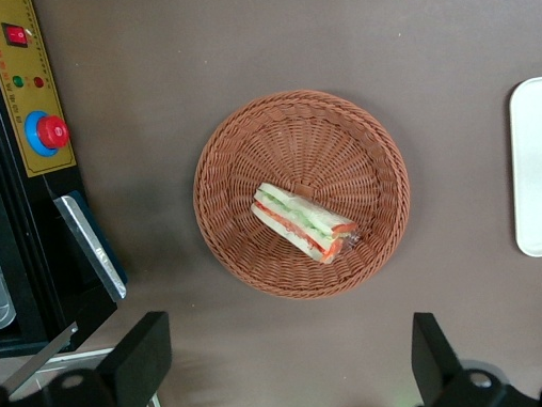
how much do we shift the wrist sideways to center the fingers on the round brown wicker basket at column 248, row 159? left: 94mm
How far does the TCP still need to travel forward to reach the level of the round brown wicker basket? approximately 433mm
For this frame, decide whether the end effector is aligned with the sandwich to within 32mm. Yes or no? no
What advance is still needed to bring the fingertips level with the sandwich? approximately 357mm
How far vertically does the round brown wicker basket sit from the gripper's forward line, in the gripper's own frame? up: 19mm
